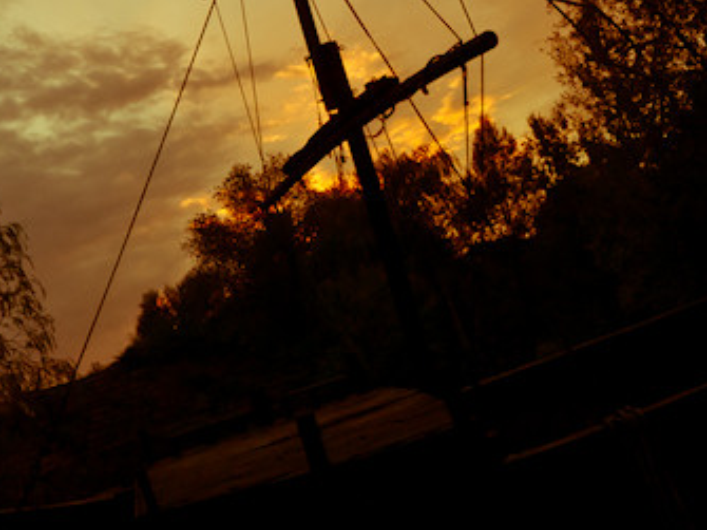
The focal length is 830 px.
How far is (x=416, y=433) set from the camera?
17.0 feet

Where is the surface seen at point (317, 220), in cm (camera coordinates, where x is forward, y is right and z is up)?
(4624, -164, 261)

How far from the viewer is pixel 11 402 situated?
1947 centimetres

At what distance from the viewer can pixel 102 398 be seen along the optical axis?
2728cm

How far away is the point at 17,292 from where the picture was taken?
20074 mm

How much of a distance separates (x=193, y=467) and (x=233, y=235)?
42.1m

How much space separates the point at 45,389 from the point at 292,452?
1505cm

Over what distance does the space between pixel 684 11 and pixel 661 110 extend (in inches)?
81.9

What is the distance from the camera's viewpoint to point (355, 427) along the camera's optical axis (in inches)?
251

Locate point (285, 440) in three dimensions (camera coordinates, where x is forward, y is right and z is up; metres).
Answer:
(7.09, -0.47, -1.36)

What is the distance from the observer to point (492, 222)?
98.1 feet

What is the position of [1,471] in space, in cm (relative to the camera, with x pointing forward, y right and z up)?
(1830, -661, -385)

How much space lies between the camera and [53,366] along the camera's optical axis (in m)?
20.4

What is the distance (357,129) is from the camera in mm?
10906

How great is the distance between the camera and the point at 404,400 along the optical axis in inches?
285
